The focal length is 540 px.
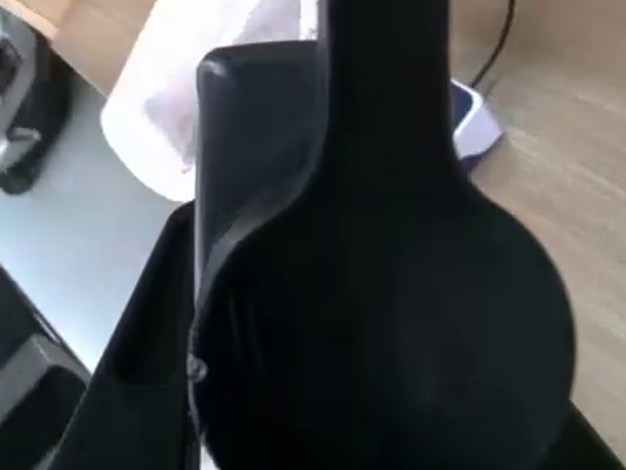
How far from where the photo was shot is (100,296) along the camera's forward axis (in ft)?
5.483

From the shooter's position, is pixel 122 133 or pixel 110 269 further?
pixel 110 269

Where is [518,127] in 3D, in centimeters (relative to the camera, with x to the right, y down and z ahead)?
(16.8, -8.9, 47.6)

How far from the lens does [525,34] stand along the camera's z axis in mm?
502

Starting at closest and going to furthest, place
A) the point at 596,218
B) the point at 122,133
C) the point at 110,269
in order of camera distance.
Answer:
the point at 596,218
the point at 122,133
the point at 110,269

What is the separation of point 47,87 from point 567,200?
6.263 feet

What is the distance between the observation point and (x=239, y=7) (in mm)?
598

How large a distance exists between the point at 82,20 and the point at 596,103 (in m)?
0.765

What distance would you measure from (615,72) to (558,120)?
5.2 centimetres

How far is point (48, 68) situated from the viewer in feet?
6.202

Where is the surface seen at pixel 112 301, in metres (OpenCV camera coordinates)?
(-0.632, 0.210, 1.638)

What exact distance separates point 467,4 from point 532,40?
0.260 feet

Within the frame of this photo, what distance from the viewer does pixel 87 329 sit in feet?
5.399

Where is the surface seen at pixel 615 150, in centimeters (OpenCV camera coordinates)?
(22.4, -6.3, 43.9)

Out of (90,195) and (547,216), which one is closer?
(547,216)

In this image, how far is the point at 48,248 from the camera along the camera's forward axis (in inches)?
73.58

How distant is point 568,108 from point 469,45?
0.112m

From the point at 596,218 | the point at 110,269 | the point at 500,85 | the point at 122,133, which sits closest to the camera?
the point at 596,218

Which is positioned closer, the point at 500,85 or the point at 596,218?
the point at 596,218

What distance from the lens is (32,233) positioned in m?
1.945

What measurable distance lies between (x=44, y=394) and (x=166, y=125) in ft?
1.101

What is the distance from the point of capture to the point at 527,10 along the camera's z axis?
509 millimetres

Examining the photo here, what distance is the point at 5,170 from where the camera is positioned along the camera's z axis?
1.860 metres
